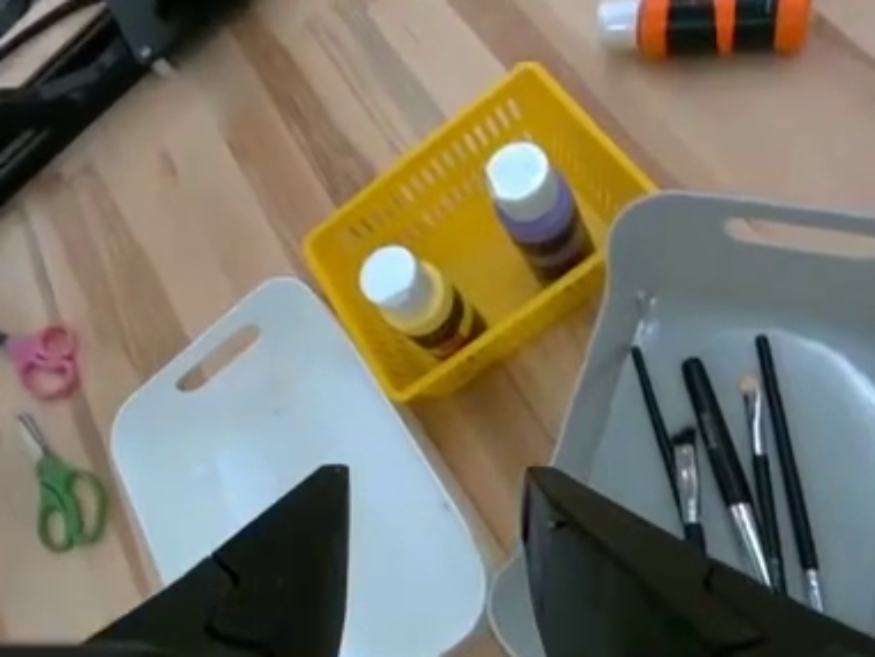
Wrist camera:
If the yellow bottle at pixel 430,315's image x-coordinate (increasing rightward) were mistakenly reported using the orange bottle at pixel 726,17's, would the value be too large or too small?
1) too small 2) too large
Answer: 2) too large
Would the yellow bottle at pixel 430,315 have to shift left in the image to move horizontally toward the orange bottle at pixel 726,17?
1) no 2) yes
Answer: 1) no
